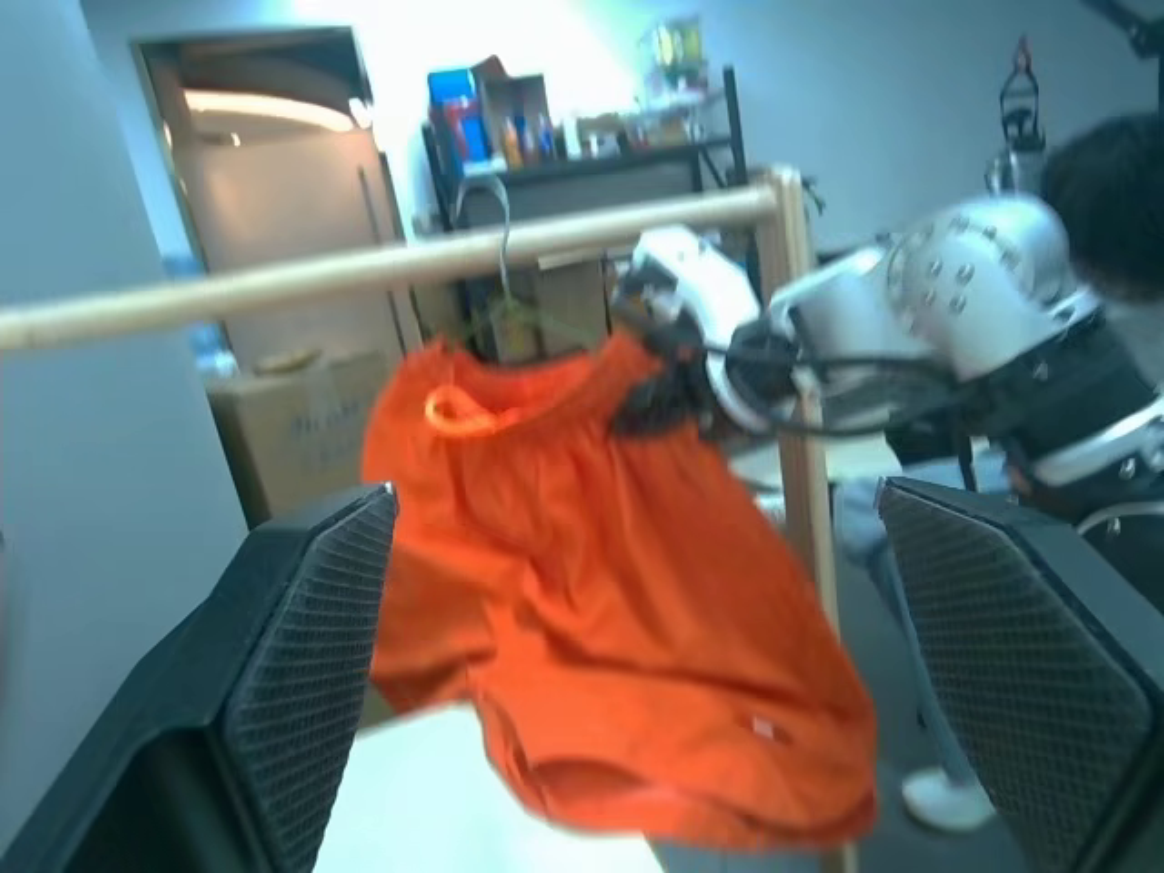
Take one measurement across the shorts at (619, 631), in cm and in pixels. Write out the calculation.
True span ≈ 27.2 cm
Edges: (605, 343), (630, 834)
Span in pixels = √((630 − 605)² + (834 − 343)²) = 492 px
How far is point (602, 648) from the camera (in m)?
0.44
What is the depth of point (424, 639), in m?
0.51
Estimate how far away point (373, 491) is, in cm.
9.7
